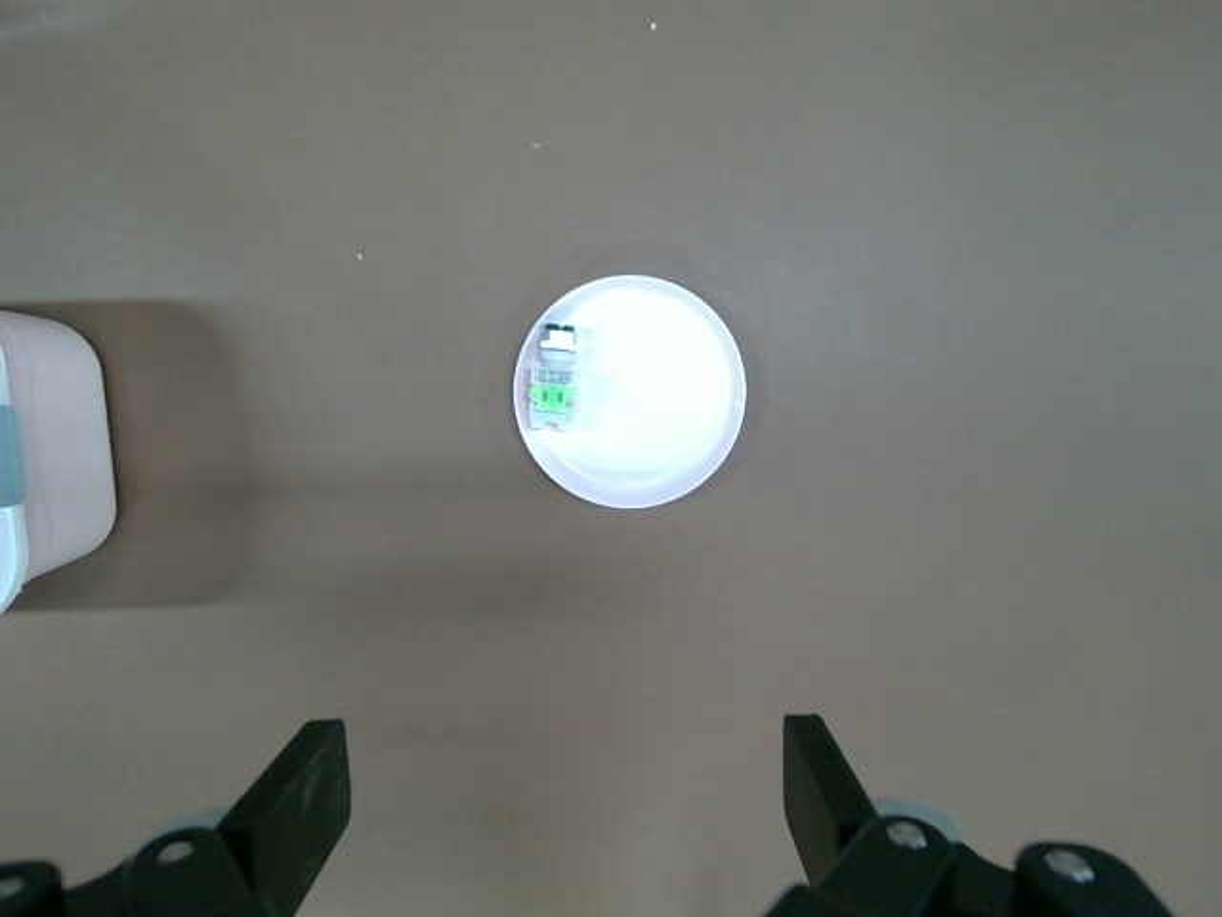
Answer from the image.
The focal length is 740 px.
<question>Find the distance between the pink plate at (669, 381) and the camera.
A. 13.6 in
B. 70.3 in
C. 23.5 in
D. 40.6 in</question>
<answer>C</answer>
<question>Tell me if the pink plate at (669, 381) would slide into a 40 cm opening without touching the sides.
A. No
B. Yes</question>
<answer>B</answer>
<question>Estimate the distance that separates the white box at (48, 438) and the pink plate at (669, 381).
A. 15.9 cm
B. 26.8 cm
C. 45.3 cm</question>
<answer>C</answer>
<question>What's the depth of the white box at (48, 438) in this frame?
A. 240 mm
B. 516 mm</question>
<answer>B</answer>
